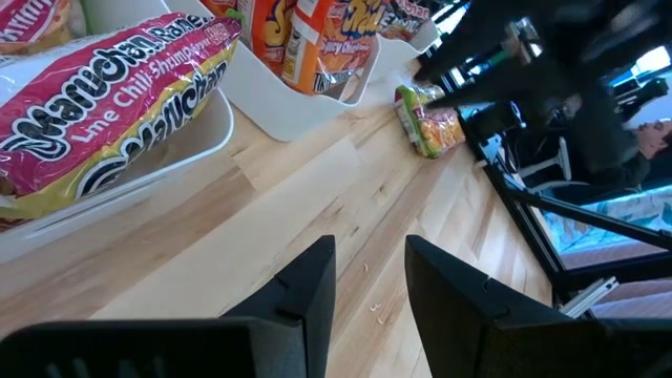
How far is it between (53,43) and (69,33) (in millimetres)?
13

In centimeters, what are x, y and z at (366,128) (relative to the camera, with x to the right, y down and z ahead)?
(3.5, -8.0, 42.3)

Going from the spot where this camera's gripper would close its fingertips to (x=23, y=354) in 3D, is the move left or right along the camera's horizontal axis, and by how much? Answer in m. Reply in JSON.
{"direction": "left", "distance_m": 0.044}

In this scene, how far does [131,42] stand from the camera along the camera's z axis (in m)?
0.124

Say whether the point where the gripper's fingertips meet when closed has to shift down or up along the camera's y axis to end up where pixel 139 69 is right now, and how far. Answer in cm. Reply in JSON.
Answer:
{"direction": "up", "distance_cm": 6.3}

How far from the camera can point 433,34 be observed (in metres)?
0.476

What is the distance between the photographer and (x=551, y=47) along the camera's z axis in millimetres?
194

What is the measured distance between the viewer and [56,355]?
36mm

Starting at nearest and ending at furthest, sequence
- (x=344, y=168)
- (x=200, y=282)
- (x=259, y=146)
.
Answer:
(x=200, y=282)
(x=259, y=146)
(x=344, y=168)

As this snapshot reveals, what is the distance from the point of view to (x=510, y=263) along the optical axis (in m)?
0.598

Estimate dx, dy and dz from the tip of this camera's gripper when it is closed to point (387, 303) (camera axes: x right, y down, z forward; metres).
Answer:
(0.038, 0.091, 0.227)

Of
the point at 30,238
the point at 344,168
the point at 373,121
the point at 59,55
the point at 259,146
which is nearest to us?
the point at 59,55

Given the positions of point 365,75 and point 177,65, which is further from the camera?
point 365,75

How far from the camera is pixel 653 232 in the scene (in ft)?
1.985

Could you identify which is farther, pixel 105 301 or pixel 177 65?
pixel 105 301

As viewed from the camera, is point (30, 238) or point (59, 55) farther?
point (30, 238)

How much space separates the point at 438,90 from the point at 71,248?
1.647 feet

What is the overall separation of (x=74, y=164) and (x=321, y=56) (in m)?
0.178

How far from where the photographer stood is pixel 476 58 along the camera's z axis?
231mm

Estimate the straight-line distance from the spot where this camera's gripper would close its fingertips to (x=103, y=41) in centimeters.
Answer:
11.8

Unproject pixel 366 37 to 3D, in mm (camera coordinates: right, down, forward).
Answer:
(22, -124, 269)

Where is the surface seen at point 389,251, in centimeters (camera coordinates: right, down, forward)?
(5.4, 6.3, 36.7)

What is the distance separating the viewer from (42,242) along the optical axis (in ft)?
0.537

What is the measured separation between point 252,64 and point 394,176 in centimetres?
24.6

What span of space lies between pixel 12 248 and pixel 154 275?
69mm

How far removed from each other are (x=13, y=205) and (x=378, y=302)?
0.948 feet

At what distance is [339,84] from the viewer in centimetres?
28.9
